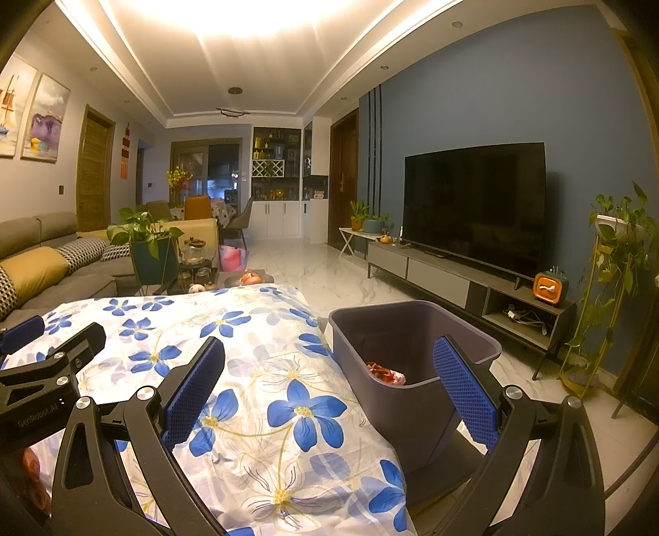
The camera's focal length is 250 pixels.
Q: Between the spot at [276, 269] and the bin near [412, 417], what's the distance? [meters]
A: The distance is about 2.80 metres.
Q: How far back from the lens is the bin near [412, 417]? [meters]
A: Estimated at 0.28 metres.
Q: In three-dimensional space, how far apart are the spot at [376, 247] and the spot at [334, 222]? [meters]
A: I'd say 2.32 metres.
